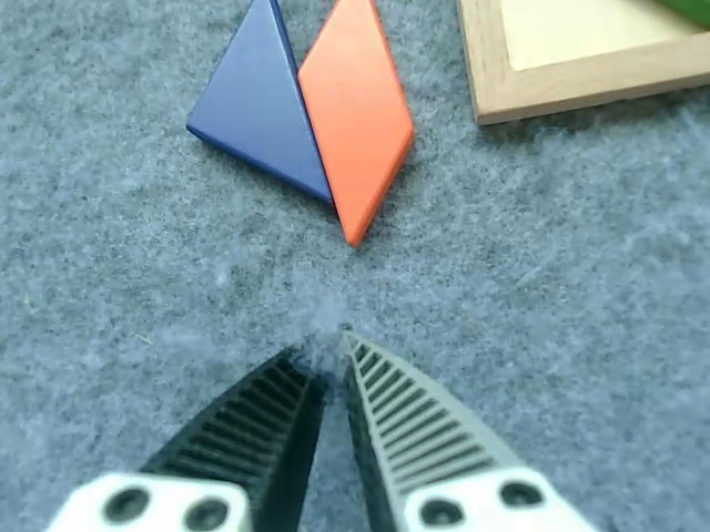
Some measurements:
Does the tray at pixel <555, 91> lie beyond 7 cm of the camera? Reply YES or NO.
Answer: YES
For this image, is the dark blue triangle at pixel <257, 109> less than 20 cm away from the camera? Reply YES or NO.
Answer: YES
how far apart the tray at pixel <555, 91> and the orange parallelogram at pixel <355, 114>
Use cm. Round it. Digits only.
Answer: 5
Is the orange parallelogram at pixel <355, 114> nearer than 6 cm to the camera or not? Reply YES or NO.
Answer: NO
